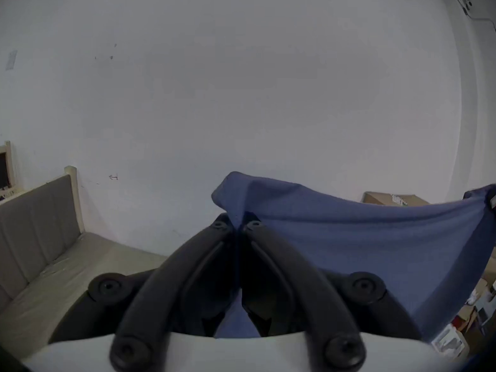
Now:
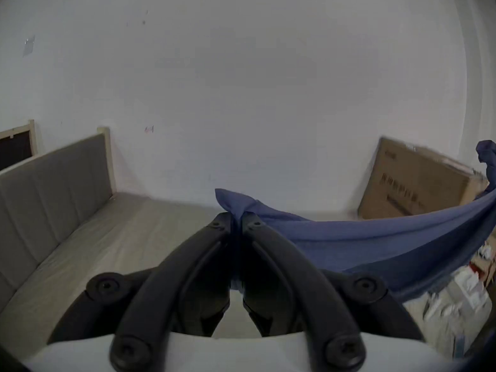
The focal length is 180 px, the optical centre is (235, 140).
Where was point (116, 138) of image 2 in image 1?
[83, 179]
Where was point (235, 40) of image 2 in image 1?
[204, 86]
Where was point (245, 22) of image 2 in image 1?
[217, 65]
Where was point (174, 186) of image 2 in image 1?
[140, 234]
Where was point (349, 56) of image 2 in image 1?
[337, 104]
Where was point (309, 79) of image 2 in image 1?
[288, 134]
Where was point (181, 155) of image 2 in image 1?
[146, 207]
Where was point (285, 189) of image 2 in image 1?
hidden
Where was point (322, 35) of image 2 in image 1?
[307, 81]
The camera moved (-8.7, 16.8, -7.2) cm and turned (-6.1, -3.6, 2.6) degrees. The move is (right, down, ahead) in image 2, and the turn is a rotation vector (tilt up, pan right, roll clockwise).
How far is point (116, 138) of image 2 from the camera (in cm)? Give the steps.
Same point in image 1: (83, 179)
Lens distortion: too large to triangulate
Depth by eye ≈ 83.7 cm
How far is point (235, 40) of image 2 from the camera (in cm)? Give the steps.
Same point in image 1: (204, 86)
Lens distortion: too large to triangulate
Depth by eye ≈ 72.0 cm
